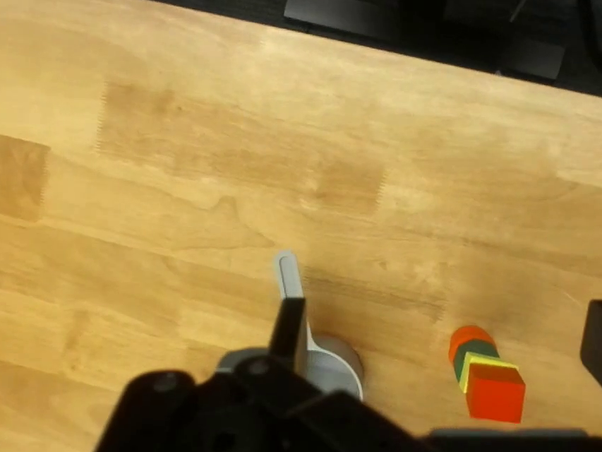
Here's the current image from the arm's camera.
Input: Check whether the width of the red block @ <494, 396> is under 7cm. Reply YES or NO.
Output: YES
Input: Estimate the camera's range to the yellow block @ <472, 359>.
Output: approximately 37.2cm
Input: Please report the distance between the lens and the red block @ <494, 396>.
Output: approximately 33.9cm
